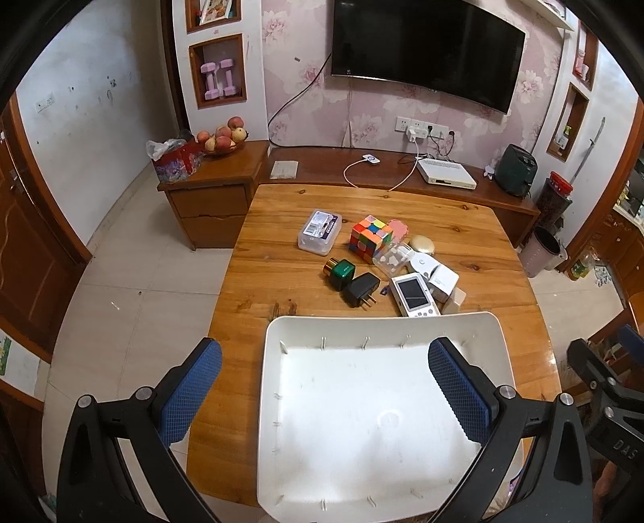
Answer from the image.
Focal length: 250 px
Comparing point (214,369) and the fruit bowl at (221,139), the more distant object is the fruit bowl at (221,139).
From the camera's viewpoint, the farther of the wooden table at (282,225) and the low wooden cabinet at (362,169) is the low wooden cabinet.
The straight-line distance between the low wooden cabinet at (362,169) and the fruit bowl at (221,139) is 0.714 meters.
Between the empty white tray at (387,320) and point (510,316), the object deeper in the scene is point (510,316).
